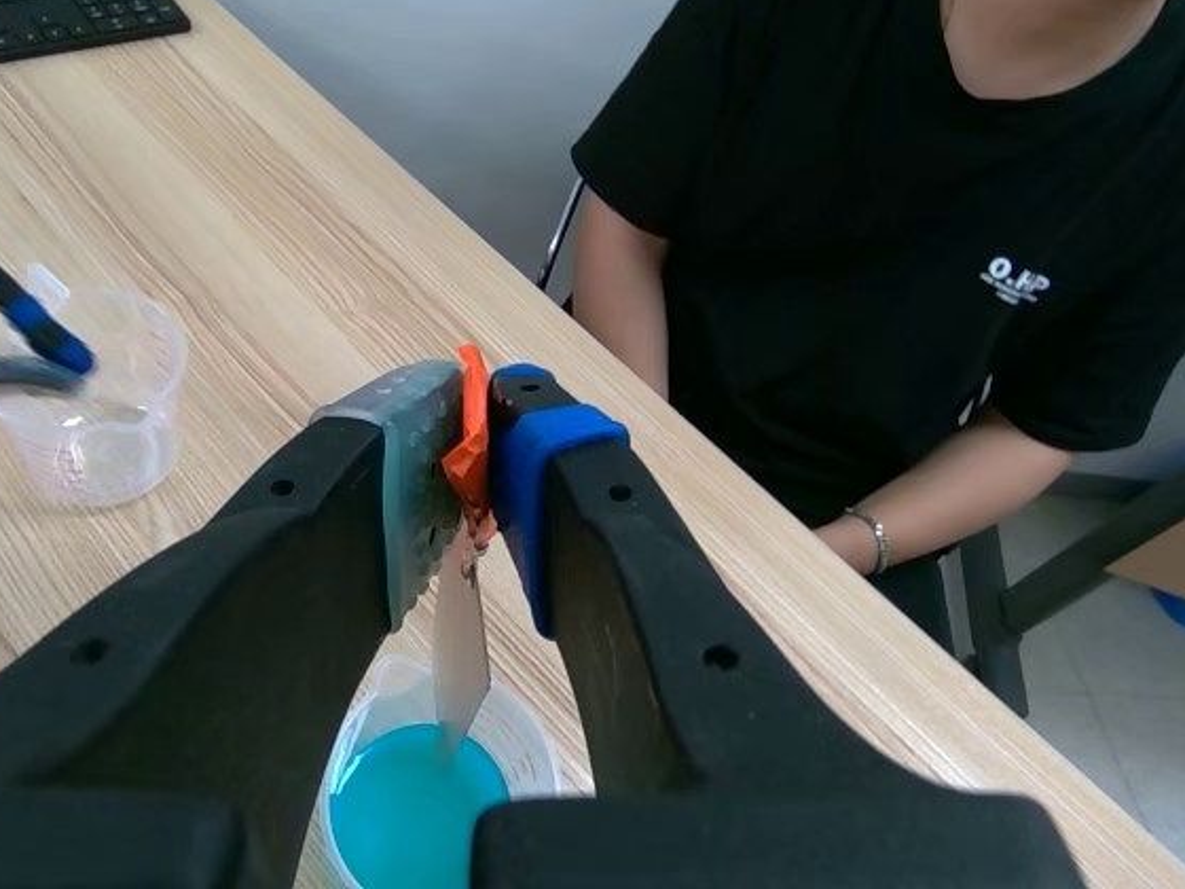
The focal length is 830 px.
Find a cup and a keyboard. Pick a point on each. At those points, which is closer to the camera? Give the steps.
Cup: pixel (100, 445), depth ≈ 38.5 cm
Keyboard: pixel (5, 11), depth ≈ 65.7 cm
Comparison: 38.5 < 65.7
Answer: cup
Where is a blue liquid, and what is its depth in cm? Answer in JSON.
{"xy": [405, 809], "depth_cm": 37.2}
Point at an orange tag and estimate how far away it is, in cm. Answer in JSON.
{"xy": [466, 464], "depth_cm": 11.8}
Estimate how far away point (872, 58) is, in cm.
58.3
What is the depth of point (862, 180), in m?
0.615
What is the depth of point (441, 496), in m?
0.122
